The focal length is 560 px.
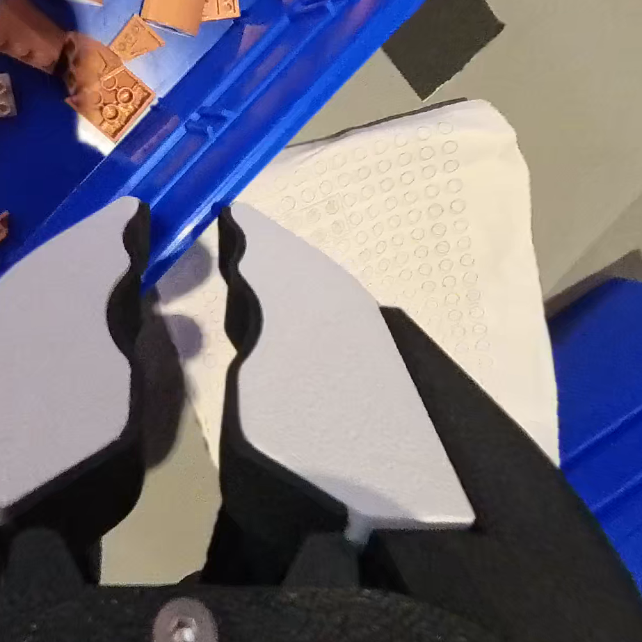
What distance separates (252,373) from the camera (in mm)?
83

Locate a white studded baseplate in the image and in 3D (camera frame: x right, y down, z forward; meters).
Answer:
(421, 225), at (0.039, -0.044, 0.259)

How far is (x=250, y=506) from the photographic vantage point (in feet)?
0.254

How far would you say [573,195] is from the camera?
1.016ft

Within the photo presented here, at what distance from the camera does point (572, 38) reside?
275 millimetres

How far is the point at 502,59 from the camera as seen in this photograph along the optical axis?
263mm

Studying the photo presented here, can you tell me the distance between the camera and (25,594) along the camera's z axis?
0.051m

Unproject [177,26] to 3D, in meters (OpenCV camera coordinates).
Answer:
(-0.054, -0.110, 0.190)

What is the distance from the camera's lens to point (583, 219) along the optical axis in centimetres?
31.8

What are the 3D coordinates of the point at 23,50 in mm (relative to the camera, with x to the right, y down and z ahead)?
(-104, -95, 166)

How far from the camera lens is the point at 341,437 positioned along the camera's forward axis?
7.8cm
